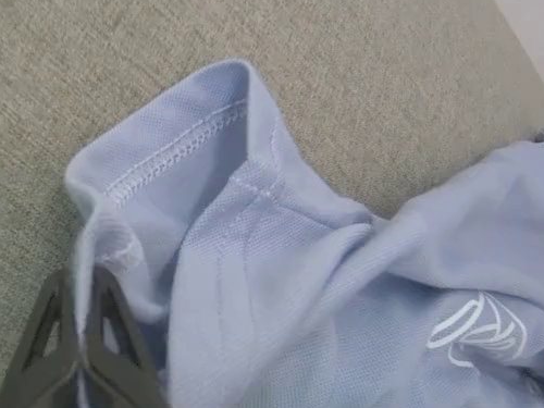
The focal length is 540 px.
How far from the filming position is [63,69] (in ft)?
0.448

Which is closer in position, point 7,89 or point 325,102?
point 7,89

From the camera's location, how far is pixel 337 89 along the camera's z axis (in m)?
0.220

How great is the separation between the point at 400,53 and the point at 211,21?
0.113m

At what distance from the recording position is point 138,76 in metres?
0.154

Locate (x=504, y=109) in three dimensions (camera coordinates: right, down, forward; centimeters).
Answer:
(12.2, -5.2, 34.3)

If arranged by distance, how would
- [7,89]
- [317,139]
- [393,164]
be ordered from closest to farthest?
[7,89] < [317,139] < [393,164]

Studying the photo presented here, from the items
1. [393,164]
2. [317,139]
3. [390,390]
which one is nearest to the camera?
[390,390]

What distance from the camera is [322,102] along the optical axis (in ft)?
0.695

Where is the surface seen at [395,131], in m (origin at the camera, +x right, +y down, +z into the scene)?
(0.048, -0.030, 0.247)

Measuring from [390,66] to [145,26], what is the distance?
0.126m

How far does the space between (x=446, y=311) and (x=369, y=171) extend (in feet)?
0.195

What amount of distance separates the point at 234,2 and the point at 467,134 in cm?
15.6

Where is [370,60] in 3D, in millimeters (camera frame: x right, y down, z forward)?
(38, -58, 241)

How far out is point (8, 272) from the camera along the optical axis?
123mm

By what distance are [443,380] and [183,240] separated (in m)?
0.116

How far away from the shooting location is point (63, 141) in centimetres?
13.5

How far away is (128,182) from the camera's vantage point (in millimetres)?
134

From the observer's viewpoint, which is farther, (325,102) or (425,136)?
(425,136)

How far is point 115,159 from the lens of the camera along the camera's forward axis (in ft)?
0.446

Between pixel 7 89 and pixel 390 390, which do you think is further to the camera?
pixel 390 390

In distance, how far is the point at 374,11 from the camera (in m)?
0.253

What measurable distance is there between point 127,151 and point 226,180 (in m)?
0.028
